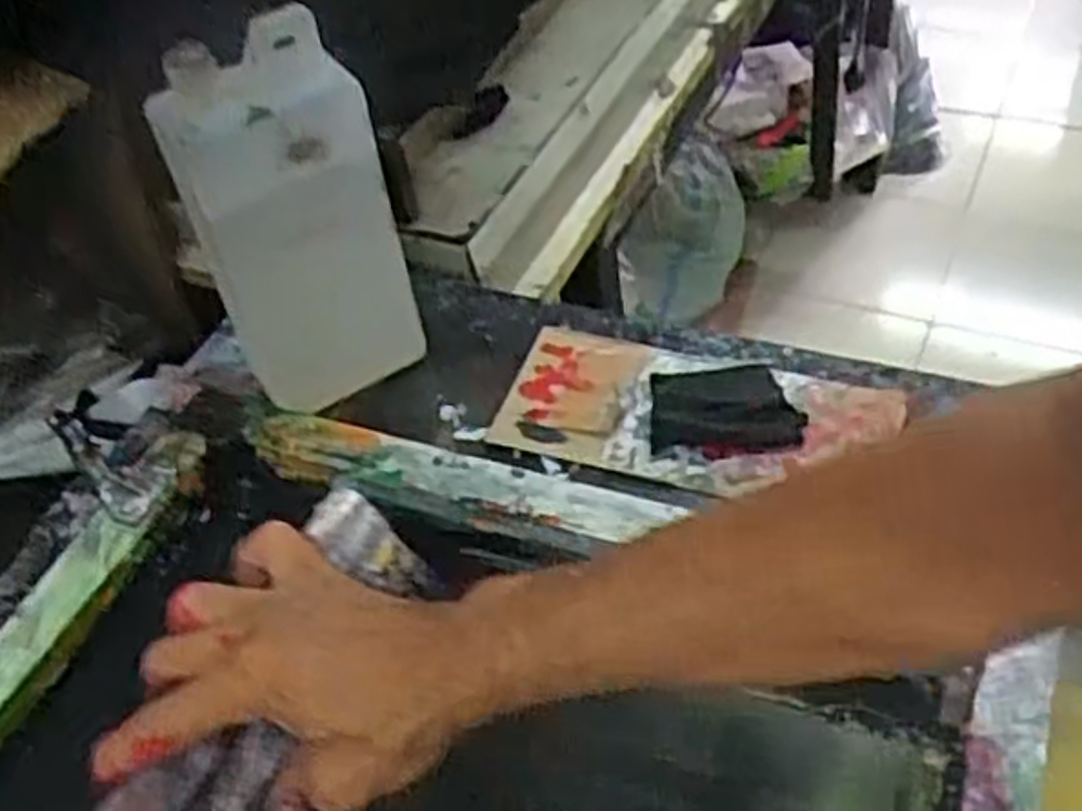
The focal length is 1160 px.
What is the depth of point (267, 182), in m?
0.578
